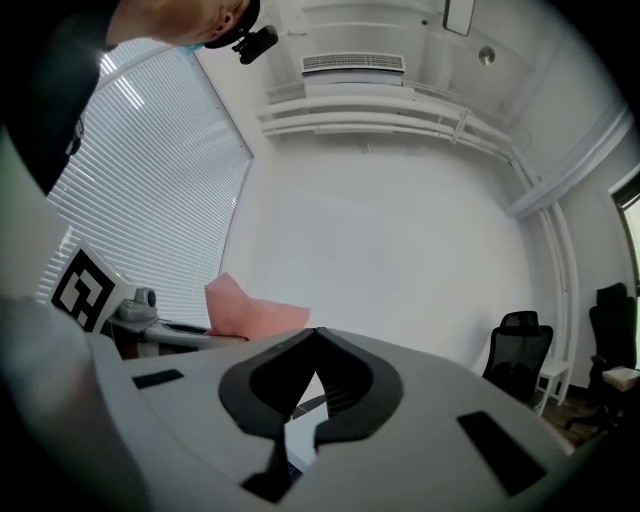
Looking at this photo, what's the depth of the pink cloth at (x=252, y=314)? Answer: About 5.8 inches.
Please tell me the depth of point (x=246, y=176) as seen from the camera. Answer: It's 45.7 inches away.
depth from camera for point (x=364, y=198) Answer: Approximately 50.1 inches.
In this image, which is closer: point (x=278, y=322) or point (x=277, y=172)? Answer: point (x=278, y=322)
Let me know the depth of point (x=290, y=192). Answer: Looks like 54.9 inches.
